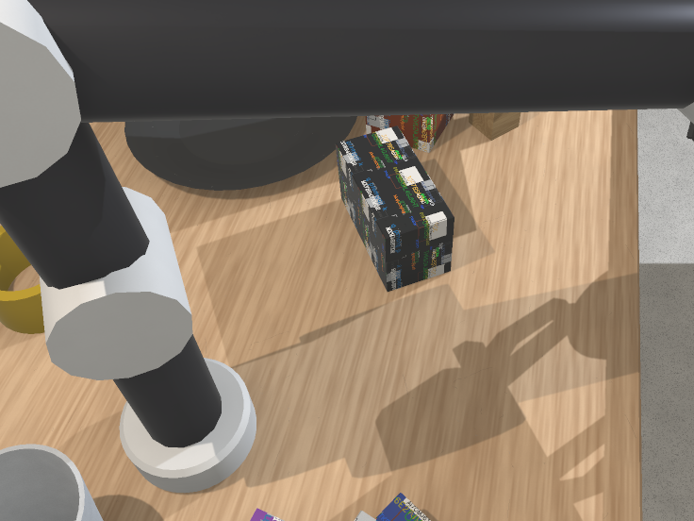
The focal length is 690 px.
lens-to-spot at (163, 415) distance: 440mm
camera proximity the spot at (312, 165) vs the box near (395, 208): the box near (395, 208)
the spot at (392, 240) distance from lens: 541mm
